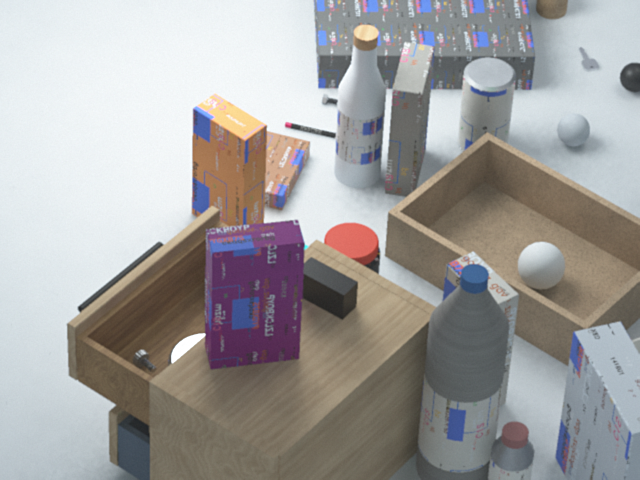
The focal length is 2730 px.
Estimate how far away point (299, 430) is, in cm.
288.8
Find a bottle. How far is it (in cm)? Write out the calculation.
Pixel: (512, 454)
Edge pixels: (491, 450), (533, 450)
Apparent size = 533 - 491 = 42 px
Real size ≈ 4.7 cm
Distance from the camera = focal length · real size / apparent size = 2730 · 4.7 / 42 = 305.5 cm
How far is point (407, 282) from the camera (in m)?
3.366
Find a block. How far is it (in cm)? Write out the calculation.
Pixel: (329, 288)
Edge pixels: (303, 275), (356, 304)
Apparent size = √((356 - 303)² + (304 - 275)²) = 60 px
Real size ≈ 6.6 cm
Distance from the camera = focal length · real size / apparent size = 2730 · 6.6 / 60 = 300.3 cm
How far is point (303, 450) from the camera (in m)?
2.900
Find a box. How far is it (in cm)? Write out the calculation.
Pixel: (409, 119)
Edge pixels: (402, 195), (415, 44)
Apparent size = √((415 - 402)² + (195 - 44)²) = 152 px
Real size ≈ 19.5 cm
Distance from the camera = focal length · real size / apparent size = 2730 · 19.5 / 152 = 350.2 cm
